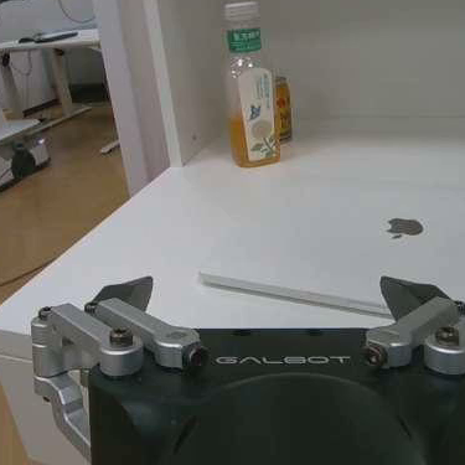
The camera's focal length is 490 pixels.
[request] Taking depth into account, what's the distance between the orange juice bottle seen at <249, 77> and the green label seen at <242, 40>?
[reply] The orange juice bottle seen at <249, 77> and the green label seen at <242, 40> are 4.6cm apart.
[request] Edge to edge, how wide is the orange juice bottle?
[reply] To fit around the orange juice bottle, the fingers should spread 6.0cm.
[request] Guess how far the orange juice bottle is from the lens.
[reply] By my estimate, the orange juice bottle is 59.4cm from the camera.
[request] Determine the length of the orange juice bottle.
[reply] The real-world length of the orange juice bottle comes to approximately 20.0cm.
